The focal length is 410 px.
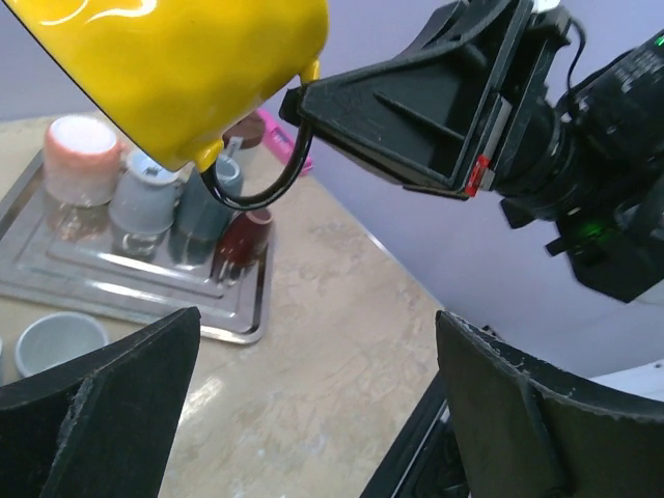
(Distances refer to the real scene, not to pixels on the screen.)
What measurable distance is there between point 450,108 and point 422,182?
0.115 feet

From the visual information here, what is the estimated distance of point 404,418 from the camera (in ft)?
1.933

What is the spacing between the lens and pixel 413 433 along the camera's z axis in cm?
58.2

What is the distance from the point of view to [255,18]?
114 millimetres

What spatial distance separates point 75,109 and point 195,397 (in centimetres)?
50.4

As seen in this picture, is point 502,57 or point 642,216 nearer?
point 502,57

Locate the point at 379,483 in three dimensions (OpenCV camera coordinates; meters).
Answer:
(0.052, 0.295, 0.510)

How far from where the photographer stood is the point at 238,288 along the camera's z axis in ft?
1.922

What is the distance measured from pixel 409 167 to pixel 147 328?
0.120 meters

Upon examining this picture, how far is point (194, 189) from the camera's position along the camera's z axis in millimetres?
553

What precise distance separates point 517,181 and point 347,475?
426mm

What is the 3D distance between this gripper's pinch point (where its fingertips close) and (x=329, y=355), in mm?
463

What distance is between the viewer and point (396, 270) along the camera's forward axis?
31.22 inches

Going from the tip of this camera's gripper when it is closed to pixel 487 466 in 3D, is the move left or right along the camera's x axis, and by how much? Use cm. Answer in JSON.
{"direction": "right", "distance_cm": 4.5}

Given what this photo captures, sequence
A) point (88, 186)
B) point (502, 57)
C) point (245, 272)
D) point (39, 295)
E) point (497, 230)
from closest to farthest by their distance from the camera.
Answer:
point (502, 57) < point (39, 295) < point (88, 186) < point (245, 272) < point (497, 230)

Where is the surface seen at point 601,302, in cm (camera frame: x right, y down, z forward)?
(43.8, 8.4, 66.8)

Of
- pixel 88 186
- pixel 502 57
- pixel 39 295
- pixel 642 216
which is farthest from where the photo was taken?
pixel 88 186

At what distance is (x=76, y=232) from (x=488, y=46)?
531mm

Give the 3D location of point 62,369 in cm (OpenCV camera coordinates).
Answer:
(-6.1, 2.6, 8.9)

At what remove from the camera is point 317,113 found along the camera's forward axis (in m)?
0.153

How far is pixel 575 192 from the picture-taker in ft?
0.798

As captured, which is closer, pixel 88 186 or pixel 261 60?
pixel 261 60

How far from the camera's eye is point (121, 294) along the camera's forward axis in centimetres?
49.6

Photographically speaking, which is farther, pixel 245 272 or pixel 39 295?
pixel 245 272

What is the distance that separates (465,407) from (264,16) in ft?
0.412

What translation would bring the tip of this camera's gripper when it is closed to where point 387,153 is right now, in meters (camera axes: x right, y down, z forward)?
(0.029, -0.066, 0.021)

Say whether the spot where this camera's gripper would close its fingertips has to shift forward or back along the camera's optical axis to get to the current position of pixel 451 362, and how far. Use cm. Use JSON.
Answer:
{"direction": "back", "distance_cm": 2.1}
